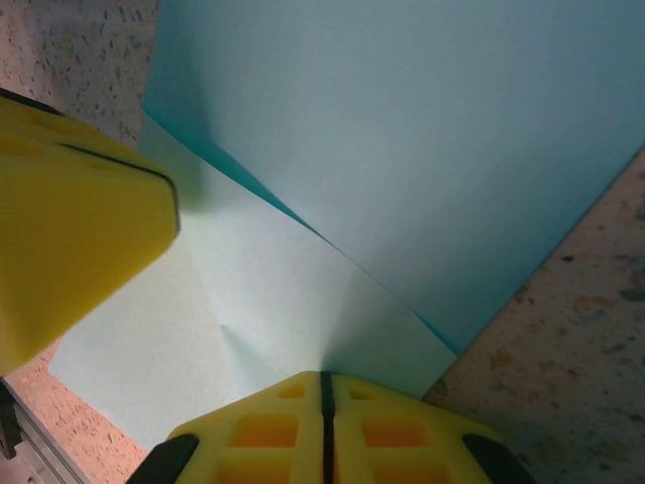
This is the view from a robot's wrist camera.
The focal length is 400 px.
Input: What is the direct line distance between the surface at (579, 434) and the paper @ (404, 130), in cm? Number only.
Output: 5.7
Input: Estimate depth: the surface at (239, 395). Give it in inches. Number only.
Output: 4.5
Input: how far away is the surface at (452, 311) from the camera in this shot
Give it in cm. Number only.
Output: 7.0
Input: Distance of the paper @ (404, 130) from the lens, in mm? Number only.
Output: 66
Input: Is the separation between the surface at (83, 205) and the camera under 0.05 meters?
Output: No
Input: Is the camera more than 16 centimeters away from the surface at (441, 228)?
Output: No
